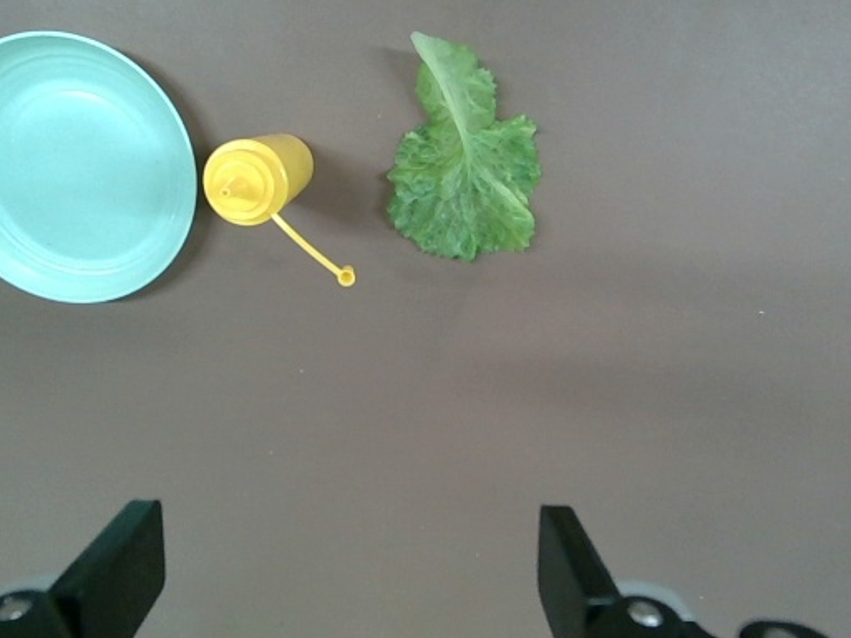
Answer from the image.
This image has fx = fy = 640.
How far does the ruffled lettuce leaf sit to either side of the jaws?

61 mm right.

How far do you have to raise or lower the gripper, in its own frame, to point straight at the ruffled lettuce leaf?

110 mm up.

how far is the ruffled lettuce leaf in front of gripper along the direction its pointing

322 mm.

